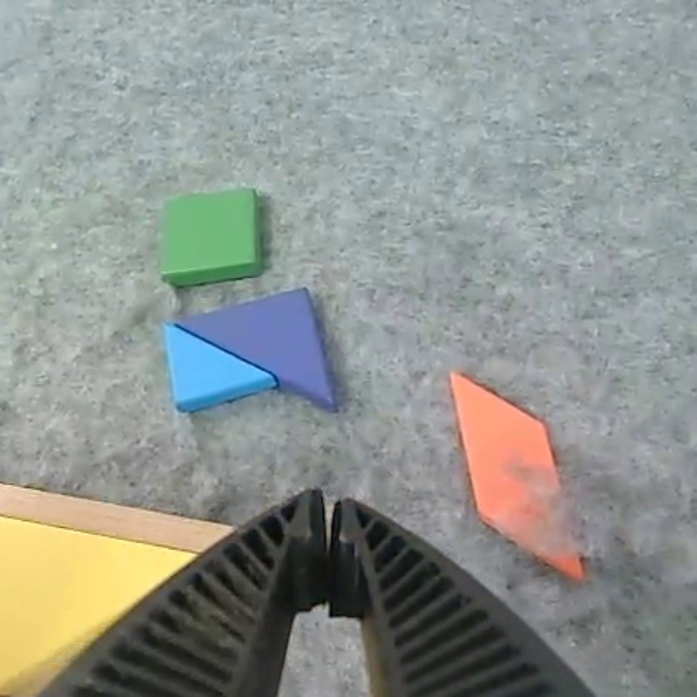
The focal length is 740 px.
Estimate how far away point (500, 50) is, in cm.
31.7
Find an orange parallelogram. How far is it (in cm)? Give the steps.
Pixel: (509, 467)
Opposite edges: (472, 488), (556, 465)
Apparent size = sqrt((556 - 472)^2 + (488 - 465)^2) = 87 px
True size: about 2.7 cm
Distance from the camera = focal length * true size / apparent size = 740 * 2.7 / 87 = 23.0 cm
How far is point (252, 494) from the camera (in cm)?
24.1
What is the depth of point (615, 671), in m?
0.209
